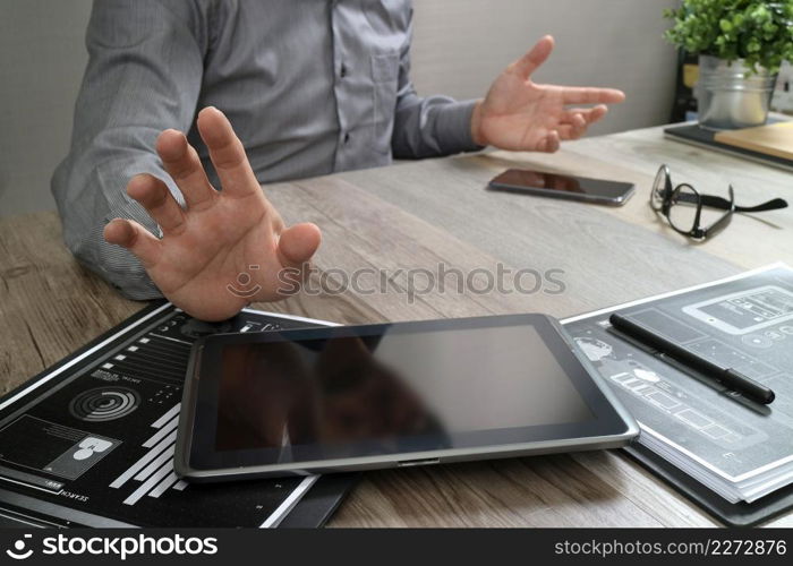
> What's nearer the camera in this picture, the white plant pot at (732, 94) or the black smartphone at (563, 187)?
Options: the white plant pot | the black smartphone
the black smartphone
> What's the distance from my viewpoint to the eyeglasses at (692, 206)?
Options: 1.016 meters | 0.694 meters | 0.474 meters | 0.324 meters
1.016 meters
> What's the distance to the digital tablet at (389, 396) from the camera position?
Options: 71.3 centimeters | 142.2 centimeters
71.3 centimeters
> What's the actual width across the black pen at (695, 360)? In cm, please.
1.0 centimeters
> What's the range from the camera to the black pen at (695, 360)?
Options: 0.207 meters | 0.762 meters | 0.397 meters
0.762 meters
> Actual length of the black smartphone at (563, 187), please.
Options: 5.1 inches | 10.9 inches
5.1 inches
